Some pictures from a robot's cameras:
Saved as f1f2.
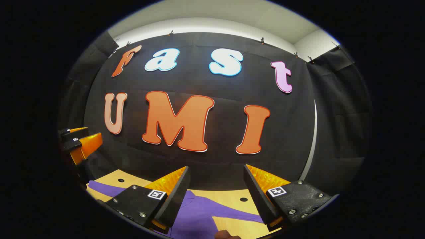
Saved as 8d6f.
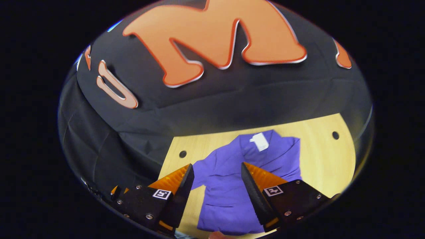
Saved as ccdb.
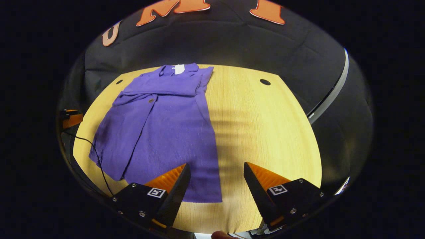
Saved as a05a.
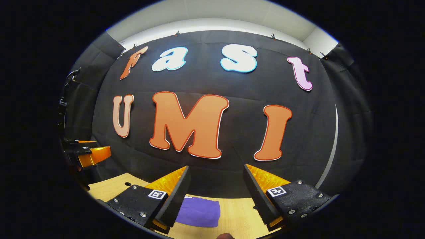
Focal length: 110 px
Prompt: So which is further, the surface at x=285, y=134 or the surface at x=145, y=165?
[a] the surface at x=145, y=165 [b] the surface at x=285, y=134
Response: a

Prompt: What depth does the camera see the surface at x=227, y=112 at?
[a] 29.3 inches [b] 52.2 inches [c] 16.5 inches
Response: c

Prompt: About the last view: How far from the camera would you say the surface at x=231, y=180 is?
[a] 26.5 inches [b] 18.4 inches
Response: b

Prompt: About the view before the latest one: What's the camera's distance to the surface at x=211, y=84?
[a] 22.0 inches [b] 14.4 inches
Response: b

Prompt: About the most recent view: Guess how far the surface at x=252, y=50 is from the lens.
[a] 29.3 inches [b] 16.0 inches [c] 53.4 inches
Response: b

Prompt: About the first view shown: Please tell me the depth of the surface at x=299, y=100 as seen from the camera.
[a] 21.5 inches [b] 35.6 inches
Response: a

